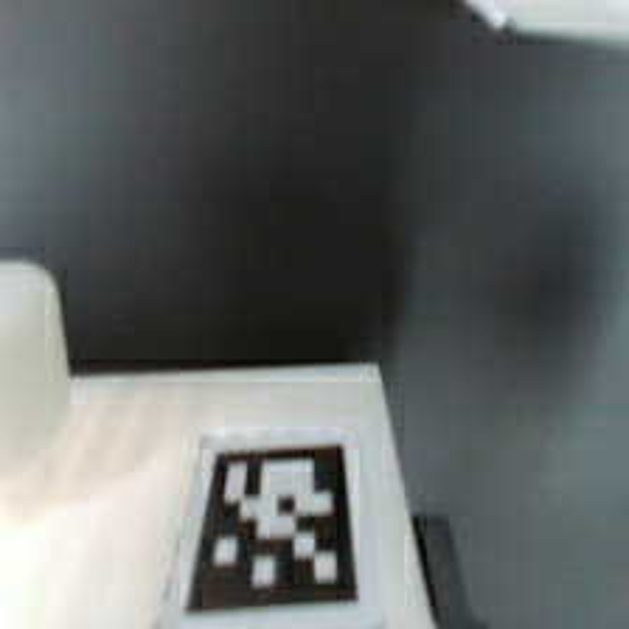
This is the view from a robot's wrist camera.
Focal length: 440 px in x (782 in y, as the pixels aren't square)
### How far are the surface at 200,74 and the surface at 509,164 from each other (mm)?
60 mm

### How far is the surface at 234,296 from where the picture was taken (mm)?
92 mm

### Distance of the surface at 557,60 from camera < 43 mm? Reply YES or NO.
NO

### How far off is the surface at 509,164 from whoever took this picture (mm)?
87 mm

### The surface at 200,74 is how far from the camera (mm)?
83 mm

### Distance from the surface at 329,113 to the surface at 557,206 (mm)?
46 mm

